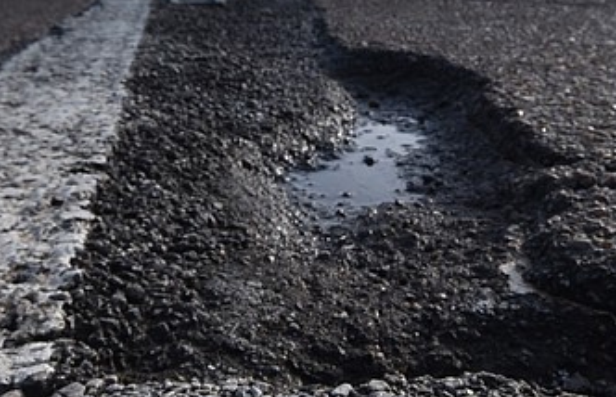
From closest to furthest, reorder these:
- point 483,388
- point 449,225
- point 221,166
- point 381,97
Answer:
point 483,388
point 449,225
point 221,166
point 381,97

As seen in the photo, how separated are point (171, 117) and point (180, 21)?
3398mm

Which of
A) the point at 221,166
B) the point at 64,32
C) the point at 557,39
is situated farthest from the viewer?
the point at 64,32

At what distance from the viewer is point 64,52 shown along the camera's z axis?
182 inches

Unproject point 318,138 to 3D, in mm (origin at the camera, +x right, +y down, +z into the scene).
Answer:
(33, -215, 3088)

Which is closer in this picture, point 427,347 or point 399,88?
point 427,347

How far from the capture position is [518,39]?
183 inches

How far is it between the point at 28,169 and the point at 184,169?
42cm

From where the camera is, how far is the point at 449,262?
1.87 m

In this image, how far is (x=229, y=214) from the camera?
6.92 feet

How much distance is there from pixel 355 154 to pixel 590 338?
1498 mm

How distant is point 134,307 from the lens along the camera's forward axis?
1555 millimetres

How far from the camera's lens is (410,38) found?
16.0ft

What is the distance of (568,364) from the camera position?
1462mm

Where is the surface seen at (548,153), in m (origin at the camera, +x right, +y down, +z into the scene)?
(0.67, -0.13, 2.51)

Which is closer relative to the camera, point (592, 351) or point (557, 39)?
point (592, 351)

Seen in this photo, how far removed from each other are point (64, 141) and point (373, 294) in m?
1.27

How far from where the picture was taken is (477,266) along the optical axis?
185 cm

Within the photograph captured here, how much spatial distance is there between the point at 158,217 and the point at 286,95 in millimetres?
1708

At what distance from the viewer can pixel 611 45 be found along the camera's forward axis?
4360mm

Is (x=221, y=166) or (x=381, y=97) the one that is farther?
(x=381, y=97)

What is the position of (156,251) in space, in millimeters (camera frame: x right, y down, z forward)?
(-316, 109, 1811)

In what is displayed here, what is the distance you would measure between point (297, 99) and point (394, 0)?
3810mm
